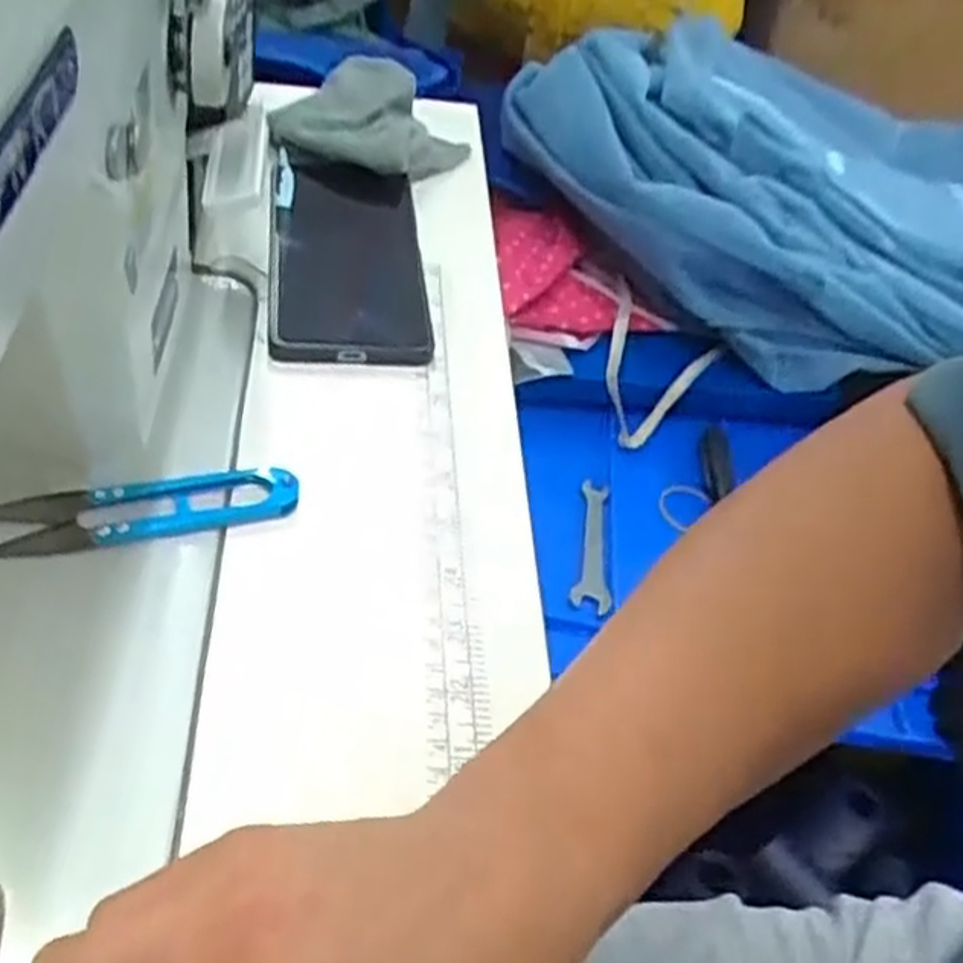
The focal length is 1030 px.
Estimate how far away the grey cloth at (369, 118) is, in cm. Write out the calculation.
Endpoints: (272, 111), (466, 160)
True size ≈ 11.6 cm
Size in the image = √((466 − 272)² + (160 − 111)²) = 200 px
Distance from the camera = focal length × true size ÷ size in the image = 1030 × 11.6 ÷ 200 = 59.7 cm
